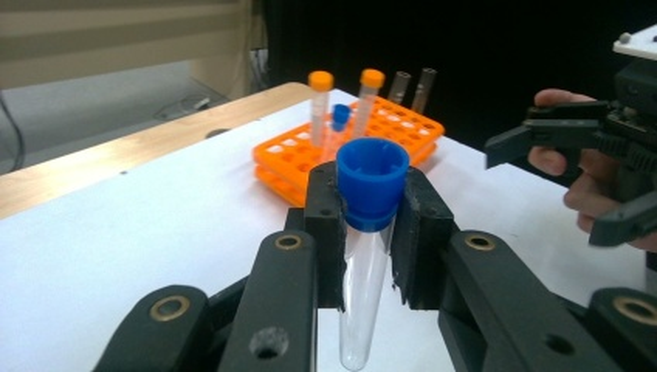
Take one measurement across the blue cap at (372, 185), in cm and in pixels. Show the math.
Real size ≈ 2.5 cm
Edge pixels: (372, 138), (372, 231)
Apparent size = 231 − 138 = 93 px
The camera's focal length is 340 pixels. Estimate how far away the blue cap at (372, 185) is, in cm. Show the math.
Depth = focal length × real size ÷ apparent size = 340 × 2.5 ÷ 93 = 9.1 cm
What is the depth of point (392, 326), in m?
0.269
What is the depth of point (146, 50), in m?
1.431
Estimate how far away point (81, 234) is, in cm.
29.9
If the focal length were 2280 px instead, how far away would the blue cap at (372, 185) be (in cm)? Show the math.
Depth = focal length × real size ÷ apparent size = 2280 × 2.5 ÷ 93 = 61.3 cm
